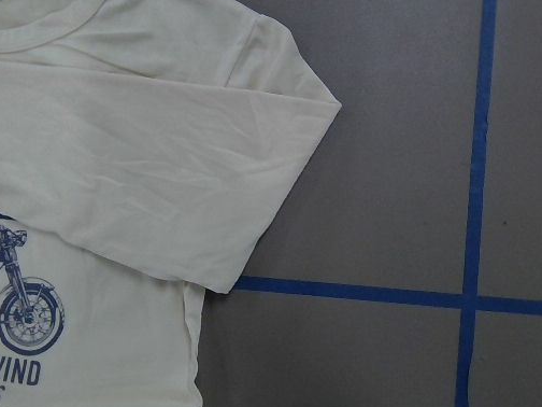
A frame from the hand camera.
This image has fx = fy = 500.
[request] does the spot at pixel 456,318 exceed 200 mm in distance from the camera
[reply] Yes
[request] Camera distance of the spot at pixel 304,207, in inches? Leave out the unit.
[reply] 13.9
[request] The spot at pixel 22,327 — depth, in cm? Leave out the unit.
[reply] 35.2
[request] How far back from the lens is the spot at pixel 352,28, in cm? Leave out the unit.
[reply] 35.9
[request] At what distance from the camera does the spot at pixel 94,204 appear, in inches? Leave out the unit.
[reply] 14.0
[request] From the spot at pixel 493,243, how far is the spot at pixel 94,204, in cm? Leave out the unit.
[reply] 28.2
